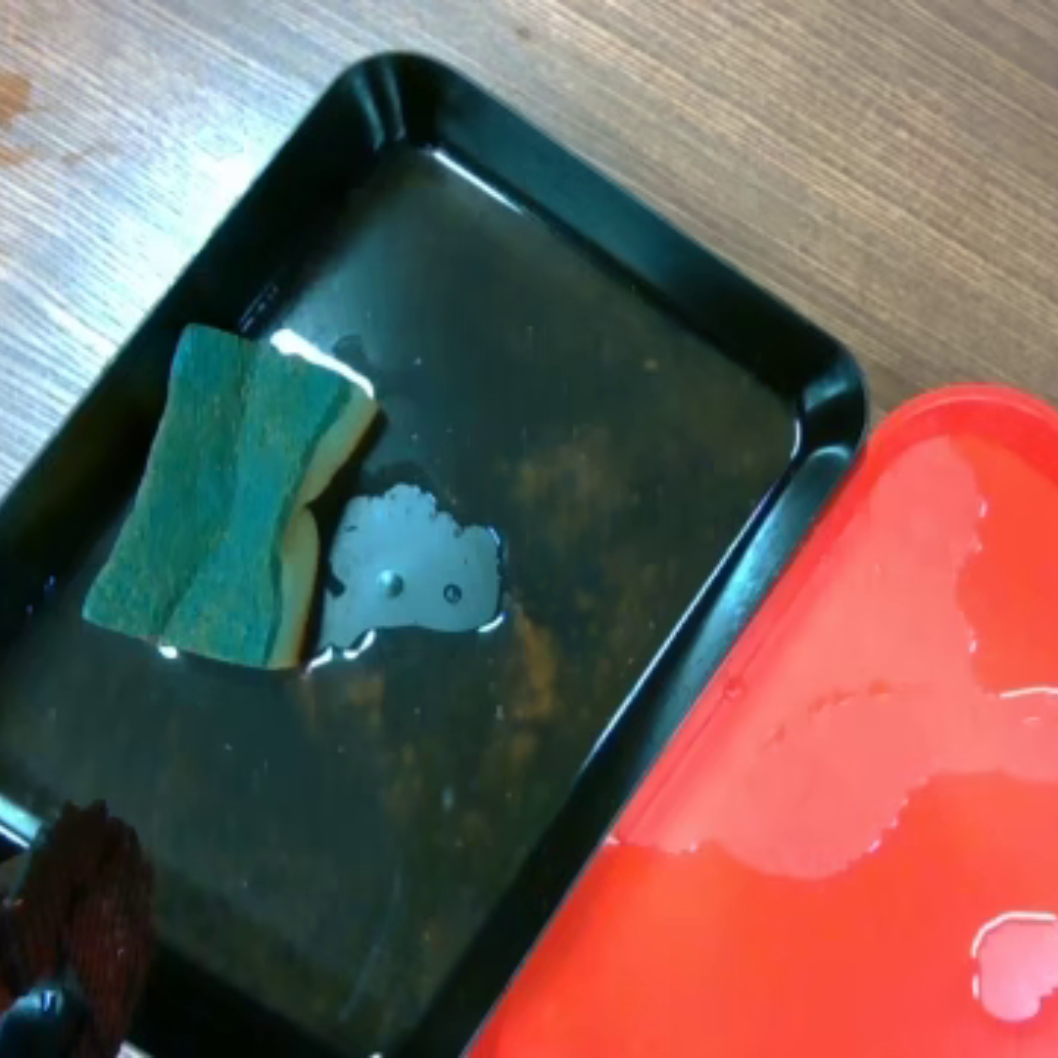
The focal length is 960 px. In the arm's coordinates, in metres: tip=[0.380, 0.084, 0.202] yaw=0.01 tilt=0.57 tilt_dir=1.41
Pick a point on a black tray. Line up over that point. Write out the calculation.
Black tray: at (368, 797)
Going straight down, the gripper lands at: (542, 708)
Error right in the picture ≈ -0.054 m
Error up in the picture ≈ -0.028 m
Picture right, in the arm's axes = (cos(yaw), sin(yaw)) = (cos(0.01), sin(0.01)) = (1.000, 0.010)
Picture up, in the arm's axes = (-sin(yaw), cos(yaw)) = (-0.010, 1.000)
Move = error right * picture right + error up * picture up = -0.054 * (1.000, 0.010) + (-0.028) * (-0.010, 1.000) = (-0.054, -0.029) m
Goal = tip + move = (0.380, 0.084) + (-0.054, -0.029) = (0.326, 0.055) m
Distance to move = sqrt((-0.054)^2 + (-0.029)^2) = 0.061 m
Lined up already (within 0.02 m)? 0.061 >= 0.02, so no
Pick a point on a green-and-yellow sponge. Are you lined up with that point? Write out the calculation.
Green-and-yellow sponge: at (204, 577)
Going straight down, the gripper lands at: (542, 708)
Error right in the picture ≈ -0.099 m
Error up in the picture ≈ 0.038 m
Picture right, in the arm's axes = (cos(yaw), sin(yaw)) = (cos(0.01), sin(0.01)) = (1.000, 0.010)
Picture up, in the arm's axes = (-sin(yaw), cos(yaw)) = (-0.010, 1.000)
Move = error right * picture right + error up * picture up = -0.099 * (1.000, 0.010) + 0.038 * (-0.010, 1.000) = (-0.099, 0.037) m
Goal = tip + move = (0.380, 0.084) + (-0.099, 0.037) = (0.281, 0.121) m
Distance to move = sqrt((-0.099)^2 + 0.037^2) = 0.106 m
Lined up (within 0.02 m)? 0.106 >= 0.02, so no
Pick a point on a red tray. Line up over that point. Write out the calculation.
Red tray: at (1021, 665)
Going straight down, the gripper lands at: (542, 708)
Error right in the picture ≈ 0.163 m
Error up in the picture ≈ 0.014 m
Picture right, in the arm's axes = (cos(yaw), sin(yaw)) = (cos(0.01), sin(0.01)) = (1.000, 0.010)
Picture up, in the arm's axes = (-sin(yaw), cos(yaw)) = (-0.010, 1.000)
Move = error right * picture right + error up * picture up = 0.163 * (1.000, 0.010) + 0.014 * (-0.010, 1.000) = (0.163, 0.016) m
Goal = tip + move = (0.380, 0.084) + (0.163, 0.016) = (0.543, 0.100) m
Distance to move = sqrt(0.163^2 + 0.016^2) = 0.164 m
Lined up already (within 0.02 m)? 0.164 >= 0.02, so no
